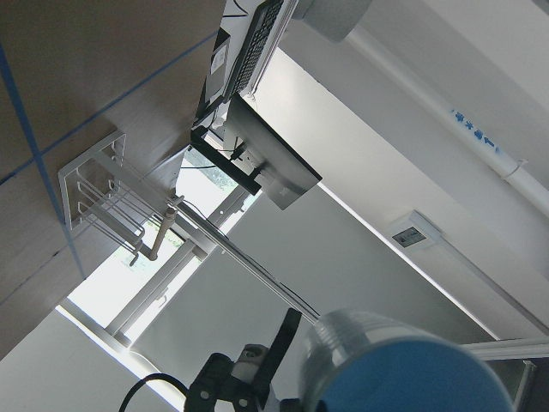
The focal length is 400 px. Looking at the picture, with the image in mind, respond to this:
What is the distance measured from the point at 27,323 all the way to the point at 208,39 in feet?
2.88

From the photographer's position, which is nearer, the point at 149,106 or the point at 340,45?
the point at 149,106

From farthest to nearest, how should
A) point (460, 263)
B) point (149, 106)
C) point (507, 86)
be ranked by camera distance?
point (460, 263), point (507, 86), point (149, 106)

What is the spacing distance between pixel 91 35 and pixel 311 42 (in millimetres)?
2118

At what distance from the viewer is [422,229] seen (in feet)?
8.42

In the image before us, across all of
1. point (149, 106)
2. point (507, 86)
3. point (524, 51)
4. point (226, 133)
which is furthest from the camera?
point (507, 86)

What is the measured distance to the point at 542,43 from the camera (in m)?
2.14

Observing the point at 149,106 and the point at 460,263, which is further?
the point at 460,263

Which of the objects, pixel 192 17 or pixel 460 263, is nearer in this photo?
pixel 192 17

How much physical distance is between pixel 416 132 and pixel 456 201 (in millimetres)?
471

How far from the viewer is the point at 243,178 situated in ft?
4.09

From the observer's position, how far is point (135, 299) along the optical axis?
2.55m

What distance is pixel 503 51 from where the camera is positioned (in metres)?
2.29

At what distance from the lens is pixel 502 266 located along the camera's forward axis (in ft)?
8.19

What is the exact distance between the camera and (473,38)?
91.75 inches

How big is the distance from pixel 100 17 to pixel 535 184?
2.59 metres

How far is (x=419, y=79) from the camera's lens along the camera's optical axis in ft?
7.74

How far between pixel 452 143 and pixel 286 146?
5.913 feet

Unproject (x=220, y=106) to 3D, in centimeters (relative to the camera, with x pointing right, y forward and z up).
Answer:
(-20.4, 150.9, 38.4)

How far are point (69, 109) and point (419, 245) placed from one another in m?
2.53

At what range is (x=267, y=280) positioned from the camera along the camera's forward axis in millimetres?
1405

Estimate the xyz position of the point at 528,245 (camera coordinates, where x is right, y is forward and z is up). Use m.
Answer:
(1.528, 2.392, -0.226)

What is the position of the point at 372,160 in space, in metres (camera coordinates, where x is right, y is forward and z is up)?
(0.613, 2.502, 0.302)
